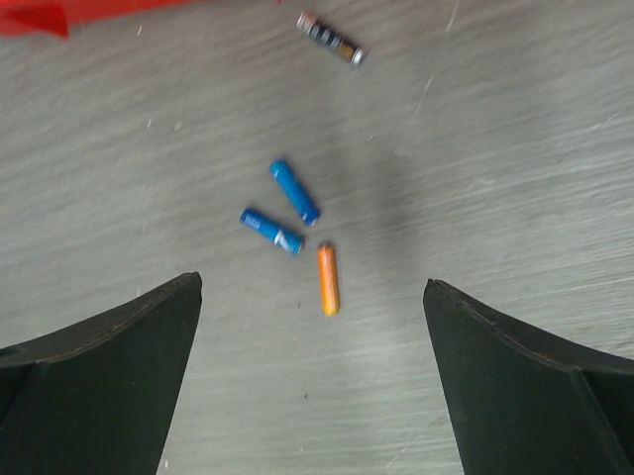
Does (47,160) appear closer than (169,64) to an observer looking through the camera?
No

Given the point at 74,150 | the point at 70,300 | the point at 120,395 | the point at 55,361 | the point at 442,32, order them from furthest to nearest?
the point at 70,300 → the point at 74,150 → the point at 442,32 → the point at 120,395 → the point at 55,361

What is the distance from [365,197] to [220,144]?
97 mm

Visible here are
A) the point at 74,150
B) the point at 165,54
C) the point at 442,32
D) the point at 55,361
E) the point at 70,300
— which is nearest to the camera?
the point at 55,361

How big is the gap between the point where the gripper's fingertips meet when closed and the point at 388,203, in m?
0.098

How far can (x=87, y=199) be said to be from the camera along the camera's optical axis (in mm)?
275

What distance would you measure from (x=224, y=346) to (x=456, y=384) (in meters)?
0.193

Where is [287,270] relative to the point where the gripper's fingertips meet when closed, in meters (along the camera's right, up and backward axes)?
(-0.017, -0.004, -0.101)

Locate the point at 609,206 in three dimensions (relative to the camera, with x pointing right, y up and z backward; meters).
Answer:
(0.154, 0.016, -0.203)

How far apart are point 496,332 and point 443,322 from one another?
37 millimetres

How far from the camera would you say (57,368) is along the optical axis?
6.8cm

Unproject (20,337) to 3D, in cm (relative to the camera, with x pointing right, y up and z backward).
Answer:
(-24.3, -8.2, -31.3)

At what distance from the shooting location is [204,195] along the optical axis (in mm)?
254

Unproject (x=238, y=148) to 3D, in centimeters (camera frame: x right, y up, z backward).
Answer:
(-5.0, 5.5, -24.3)

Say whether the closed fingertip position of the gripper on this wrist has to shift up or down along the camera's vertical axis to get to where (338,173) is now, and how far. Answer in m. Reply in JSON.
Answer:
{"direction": "up", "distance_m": 0.056}

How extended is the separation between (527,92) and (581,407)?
187 mm

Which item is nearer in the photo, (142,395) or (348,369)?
(142,395)

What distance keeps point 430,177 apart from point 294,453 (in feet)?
0.697

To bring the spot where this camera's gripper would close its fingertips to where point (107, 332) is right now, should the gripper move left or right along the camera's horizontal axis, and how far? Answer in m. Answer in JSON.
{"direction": "left", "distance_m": 0.045}

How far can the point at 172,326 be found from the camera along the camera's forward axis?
121 mm

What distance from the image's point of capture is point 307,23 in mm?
216

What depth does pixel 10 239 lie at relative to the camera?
0.297m

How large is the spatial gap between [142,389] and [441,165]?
0.183m

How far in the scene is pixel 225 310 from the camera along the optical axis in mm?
266

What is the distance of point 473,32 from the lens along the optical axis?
0.202 m

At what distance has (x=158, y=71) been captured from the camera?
0.245 m

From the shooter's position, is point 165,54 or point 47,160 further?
point 47,160
